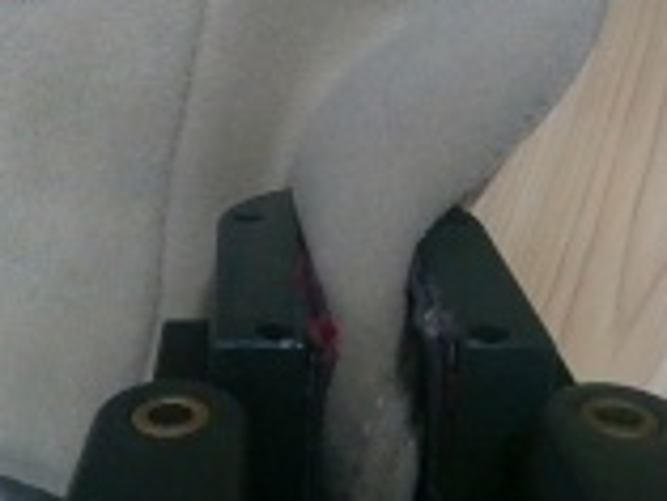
is the spot at (x=592, y=447) further away than 10 centimetres from cam Answer: no
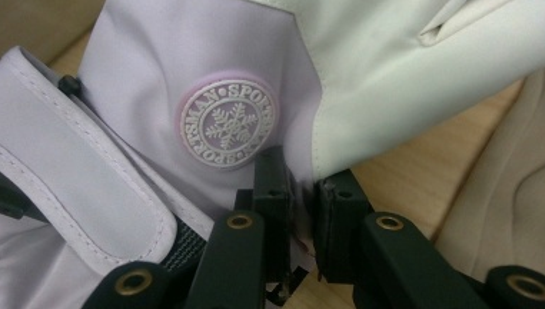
is the round snowflake badge @ (x=231, y=120) further away than 20 centimetres from cam Answer: no
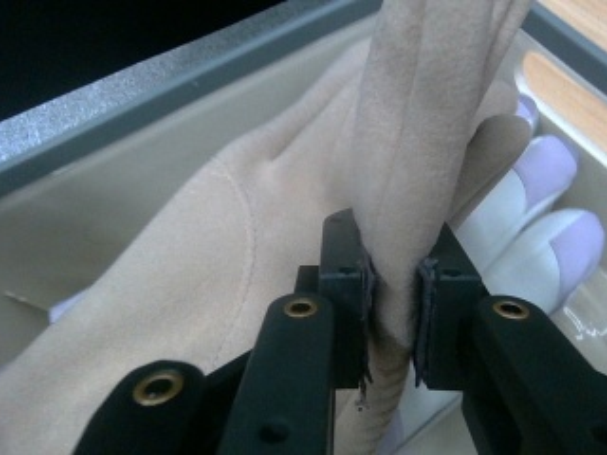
is the white glove @ (x=528, y=213) further away than 8.3 centimetres from cam Answer: yes
